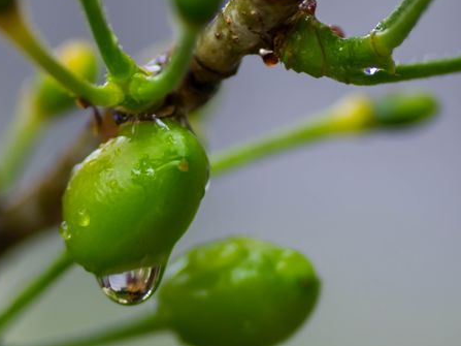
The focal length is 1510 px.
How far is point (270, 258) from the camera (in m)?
0.109
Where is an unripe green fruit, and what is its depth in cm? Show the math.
Pixel: (238, 297)
Edge pixels: (158, 310), (319, 282)
Size in the image = √((319 − 158)² + (310 − 282)²) = 163 px
Actual size ≈ 1.2 cm
Depth = focal length × actual size / size in the image = 1510 × 1.2 / 163 = 11.1 cm
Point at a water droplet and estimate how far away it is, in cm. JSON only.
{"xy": [131, 284], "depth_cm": 10.2}
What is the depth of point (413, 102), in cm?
13.1
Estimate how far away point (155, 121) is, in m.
0.100
